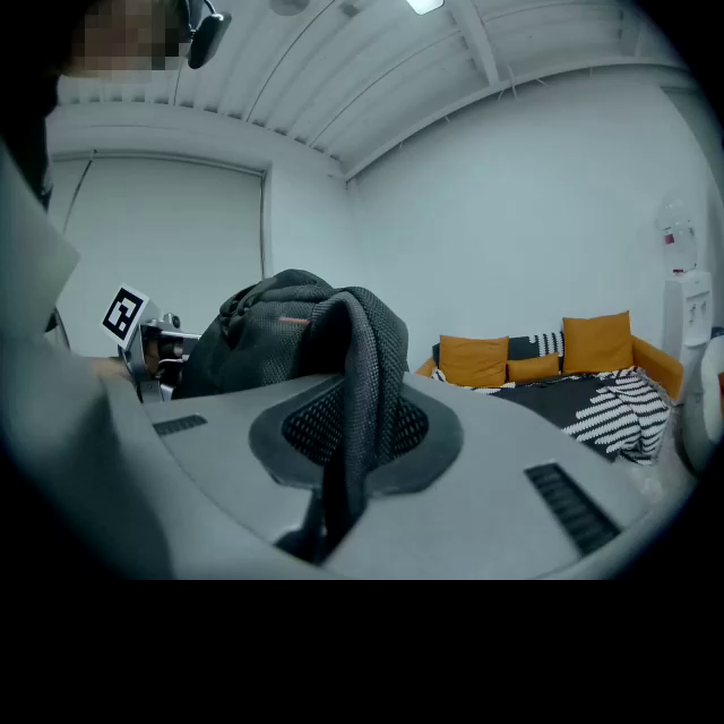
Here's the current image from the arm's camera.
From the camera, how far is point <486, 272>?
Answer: 112 centimeters
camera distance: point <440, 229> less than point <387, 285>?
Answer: yes
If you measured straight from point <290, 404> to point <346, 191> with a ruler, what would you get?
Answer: 215 centimeters
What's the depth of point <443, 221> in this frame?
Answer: 129 centimeters
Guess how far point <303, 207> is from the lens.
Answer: 142 centimeters
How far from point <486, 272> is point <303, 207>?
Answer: 160 centimeters
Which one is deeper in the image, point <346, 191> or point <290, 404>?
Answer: point <346, 191>
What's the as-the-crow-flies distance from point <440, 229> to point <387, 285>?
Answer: 71 centimeters
